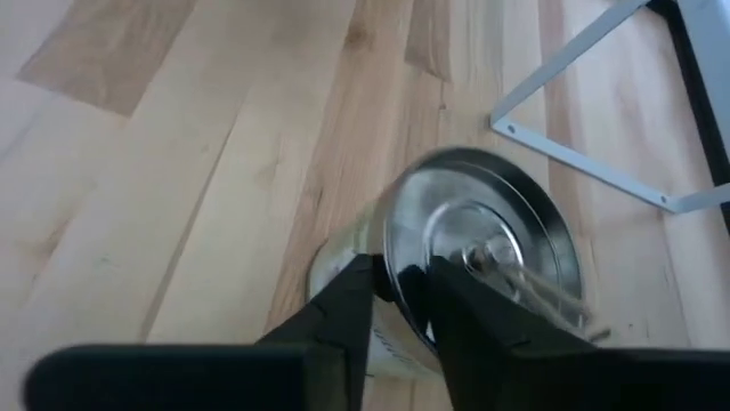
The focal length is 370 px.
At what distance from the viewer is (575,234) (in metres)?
0.261

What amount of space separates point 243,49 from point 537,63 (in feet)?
0.808

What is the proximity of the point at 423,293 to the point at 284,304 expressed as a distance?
9.0 centimetres

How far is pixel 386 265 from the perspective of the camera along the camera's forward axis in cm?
9.3

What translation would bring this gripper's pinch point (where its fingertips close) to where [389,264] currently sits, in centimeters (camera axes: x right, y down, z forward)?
(-0.5, -0.5, -1.6)

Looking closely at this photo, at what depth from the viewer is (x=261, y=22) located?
0.218m

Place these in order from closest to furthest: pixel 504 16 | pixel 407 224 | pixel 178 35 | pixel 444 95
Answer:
pixel 407 224
pixel 178 35
pixel 444 95
pixel 504 16

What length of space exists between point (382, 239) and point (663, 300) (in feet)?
0.931

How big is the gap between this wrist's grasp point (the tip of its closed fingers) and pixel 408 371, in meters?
0.031

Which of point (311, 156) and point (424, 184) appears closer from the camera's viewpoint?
point (424, 184)

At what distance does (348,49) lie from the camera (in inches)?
9.37

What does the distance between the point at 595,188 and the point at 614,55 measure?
0.184m

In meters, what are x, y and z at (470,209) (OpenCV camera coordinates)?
(0.033, 0.000, 0.117)

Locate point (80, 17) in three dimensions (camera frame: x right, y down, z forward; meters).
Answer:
(-0.138, -0.092, 0.177)

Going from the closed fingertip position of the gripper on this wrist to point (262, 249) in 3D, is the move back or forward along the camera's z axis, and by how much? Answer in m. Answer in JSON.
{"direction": "forward", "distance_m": 0.063}

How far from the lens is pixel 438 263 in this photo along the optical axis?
9.7cm

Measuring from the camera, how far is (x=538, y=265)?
12.5 cm

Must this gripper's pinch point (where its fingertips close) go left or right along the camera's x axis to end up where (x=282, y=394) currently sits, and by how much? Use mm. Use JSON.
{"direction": "left", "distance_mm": 19}

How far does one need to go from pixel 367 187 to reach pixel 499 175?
0.092m

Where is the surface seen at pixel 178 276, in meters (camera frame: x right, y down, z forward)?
(-0.079, 0.028, 0.154)

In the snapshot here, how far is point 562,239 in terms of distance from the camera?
129 mm

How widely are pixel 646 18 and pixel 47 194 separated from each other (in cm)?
58.9

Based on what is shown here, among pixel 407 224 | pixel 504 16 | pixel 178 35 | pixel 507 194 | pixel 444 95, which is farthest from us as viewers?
pixel 504 16

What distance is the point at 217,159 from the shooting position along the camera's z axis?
0.586ft

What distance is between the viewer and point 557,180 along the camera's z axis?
0.273m

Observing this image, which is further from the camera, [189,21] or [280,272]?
[189,21]

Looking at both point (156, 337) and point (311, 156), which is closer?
point (156, 337)
